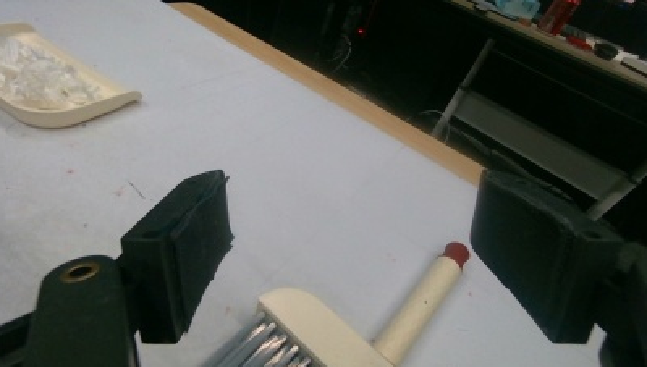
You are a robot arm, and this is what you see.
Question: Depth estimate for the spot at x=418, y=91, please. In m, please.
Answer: 1.800 m

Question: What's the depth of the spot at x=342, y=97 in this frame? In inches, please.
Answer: 21.5 in

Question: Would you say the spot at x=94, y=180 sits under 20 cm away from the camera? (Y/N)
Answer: N

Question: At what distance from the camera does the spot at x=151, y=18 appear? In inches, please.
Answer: 20.7 in

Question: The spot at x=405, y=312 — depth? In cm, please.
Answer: 24.8 cm

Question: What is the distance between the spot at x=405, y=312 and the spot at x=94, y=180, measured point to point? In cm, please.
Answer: 26.1 cm

